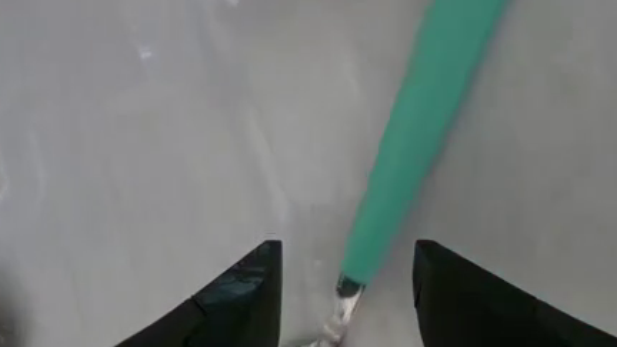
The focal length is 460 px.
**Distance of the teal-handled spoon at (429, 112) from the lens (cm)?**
13.9 cm

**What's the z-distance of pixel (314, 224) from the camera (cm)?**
15.7 cm

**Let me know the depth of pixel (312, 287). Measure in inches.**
6.2 in

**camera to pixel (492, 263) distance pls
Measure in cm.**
14.2 cm

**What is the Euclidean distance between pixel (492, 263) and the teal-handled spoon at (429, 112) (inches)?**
2.0 in

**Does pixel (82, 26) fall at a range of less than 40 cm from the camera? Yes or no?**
Yes

